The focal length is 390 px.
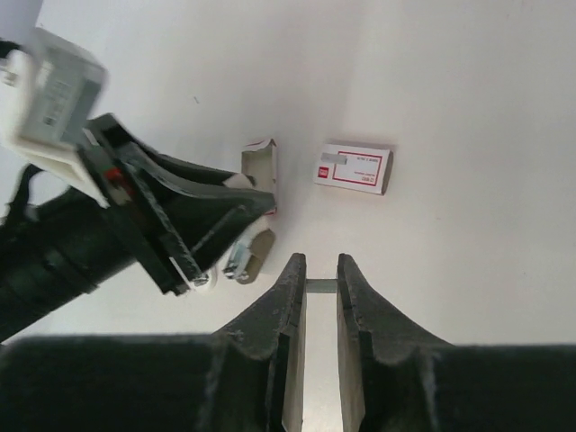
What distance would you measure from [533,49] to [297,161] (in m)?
0.23

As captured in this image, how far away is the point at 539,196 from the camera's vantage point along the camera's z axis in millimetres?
268

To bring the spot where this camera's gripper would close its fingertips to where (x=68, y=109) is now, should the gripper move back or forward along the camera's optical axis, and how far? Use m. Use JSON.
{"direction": "forward", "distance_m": 0.033}

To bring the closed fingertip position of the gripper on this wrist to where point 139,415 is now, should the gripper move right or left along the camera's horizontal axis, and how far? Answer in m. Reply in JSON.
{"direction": "left", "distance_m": 0.025}

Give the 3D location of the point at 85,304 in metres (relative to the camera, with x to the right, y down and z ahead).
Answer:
(-0.247, 0.109, 0.502)

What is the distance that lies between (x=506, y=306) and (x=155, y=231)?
0.24 m

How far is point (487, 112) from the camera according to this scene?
11.84 inches

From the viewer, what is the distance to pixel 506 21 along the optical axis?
30.9cm

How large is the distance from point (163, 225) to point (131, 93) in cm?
39.1

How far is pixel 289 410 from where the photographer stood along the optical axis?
0.227 ft

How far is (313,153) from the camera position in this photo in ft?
1.24

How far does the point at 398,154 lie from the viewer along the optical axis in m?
0.33

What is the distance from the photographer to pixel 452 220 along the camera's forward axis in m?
0.30

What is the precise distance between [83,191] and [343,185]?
0.663ft

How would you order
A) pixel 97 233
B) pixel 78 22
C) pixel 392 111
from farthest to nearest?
1. pixel 78 22
2. pixel 392 111
3. pixel 97 233

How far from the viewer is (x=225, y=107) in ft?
1.49

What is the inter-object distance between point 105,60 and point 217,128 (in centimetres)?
27.8

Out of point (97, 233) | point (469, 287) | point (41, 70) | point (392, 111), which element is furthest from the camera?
point (392, 111)

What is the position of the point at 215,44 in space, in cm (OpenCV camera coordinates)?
(-8.8, -21.2, 48.9)

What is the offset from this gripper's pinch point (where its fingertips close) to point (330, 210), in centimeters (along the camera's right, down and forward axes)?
(2.6, -2.3, 20.7)

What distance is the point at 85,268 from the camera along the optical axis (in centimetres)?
23.1

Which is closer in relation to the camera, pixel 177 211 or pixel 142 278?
pixel 177 211

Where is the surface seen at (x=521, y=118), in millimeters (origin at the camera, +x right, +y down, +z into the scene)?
(184, -77, 286)

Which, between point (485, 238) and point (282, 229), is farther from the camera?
point (282, 229)

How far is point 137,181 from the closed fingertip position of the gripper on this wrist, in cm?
12.0

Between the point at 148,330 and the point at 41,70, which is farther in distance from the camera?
the point at 148,330

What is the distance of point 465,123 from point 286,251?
19.5cm
